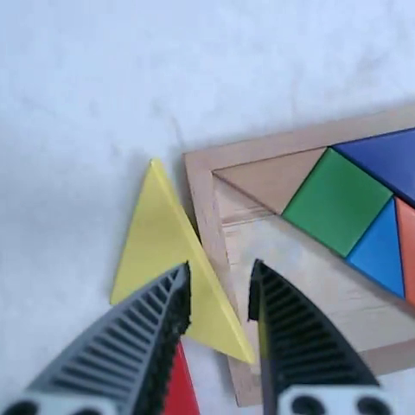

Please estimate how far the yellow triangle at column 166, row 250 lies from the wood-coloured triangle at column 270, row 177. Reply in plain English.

Looks like 5.4 cm.

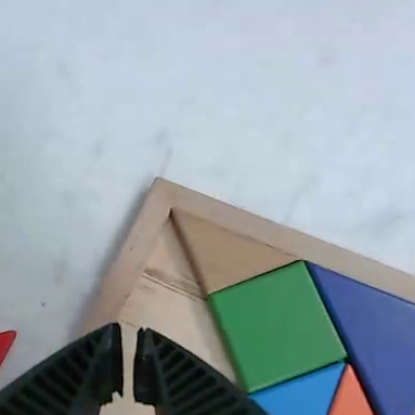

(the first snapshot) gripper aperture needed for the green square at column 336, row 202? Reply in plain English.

Just about 3.4 cm.

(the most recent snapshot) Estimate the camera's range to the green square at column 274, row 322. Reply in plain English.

Somewhere near 15.9 cm.

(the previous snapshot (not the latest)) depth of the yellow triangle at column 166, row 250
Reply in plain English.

Depth: 16.7 cm.

